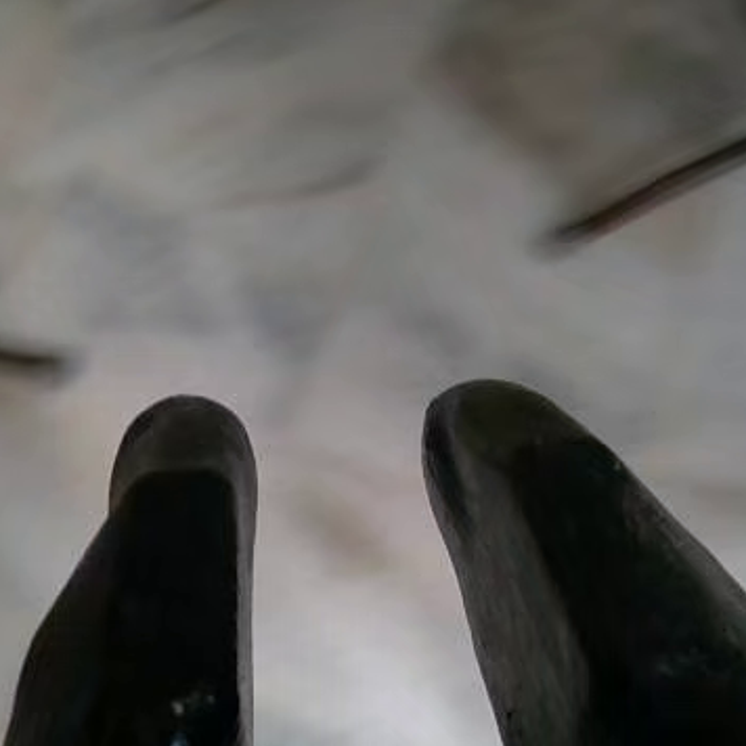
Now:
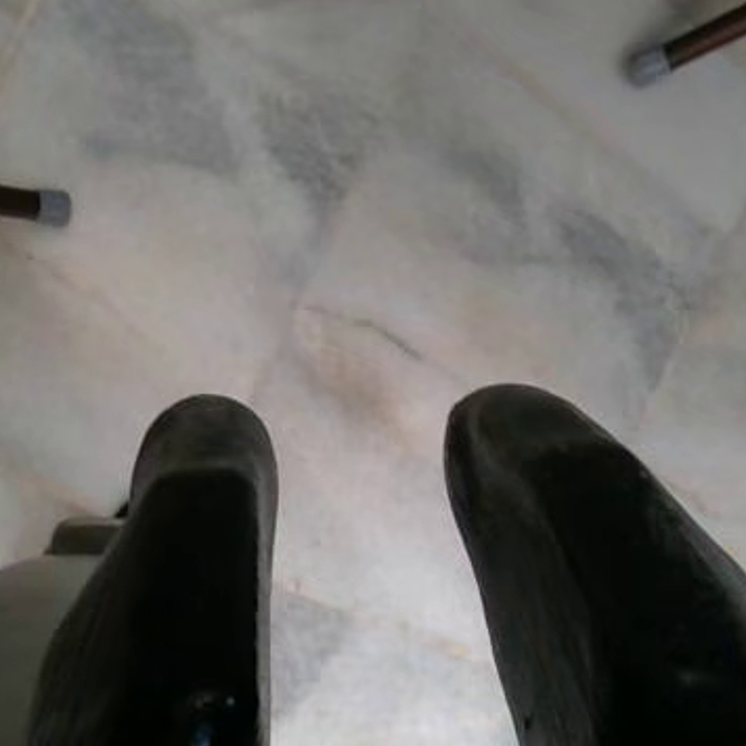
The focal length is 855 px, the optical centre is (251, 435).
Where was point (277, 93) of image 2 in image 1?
[256, 270]
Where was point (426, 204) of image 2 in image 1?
[390, 358]
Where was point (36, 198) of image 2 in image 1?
[46, 360]
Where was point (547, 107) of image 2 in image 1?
[487, 278]
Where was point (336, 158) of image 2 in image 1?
[309, 322]
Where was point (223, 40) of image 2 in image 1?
[208, 230]
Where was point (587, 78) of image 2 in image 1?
[518, 255]
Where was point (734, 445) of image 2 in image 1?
hidden
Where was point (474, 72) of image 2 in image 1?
[422, 251]
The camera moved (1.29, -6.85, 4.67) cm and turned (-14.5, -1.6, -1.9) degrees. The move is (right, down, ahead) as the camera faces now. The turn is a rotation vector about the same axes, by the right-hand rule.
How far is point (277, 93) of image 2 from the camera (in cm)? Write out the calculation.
Match in image 1: (256, 270)
Lens distortion: small
With the camera's turn undone = (256, 270) rotated by (14.5, 1.6, 1.9) degrees = (291, 29)
Disparity in y = 29 - 93 = -64 px
Pixels from centre = 29 - 435 = -406 px
Depth = (focal length * move down - pixels from centre * move ahead) / disparity = (855 * (-6.85) - (-406) * 4.67) / (-64) = (-5856.75 - (-1896.02)) / (-64) = -3960.73 / (-64) = 61.9 cm
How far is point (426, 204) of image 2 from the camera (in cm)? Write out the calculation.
Match in image 1: (390, 358)
Lens distortion: small
With the camera's turn undone = (390, 358) rotated by (14.5, 1.6, 1.9) degrees = (430, 134)
Disparity in y = 134 - 204 = -70 px
Pixels from centre = 134 - 435 = -301 px
Depth = (focal length * move down - pixels from centre * move ahead) / disparity = (855 * (-6.85) - (-301) * 4.67) / (-70) = (-5856.75 - (-1405.67)) / (-70) = -4451.08 / (-70) = 63.6 cm
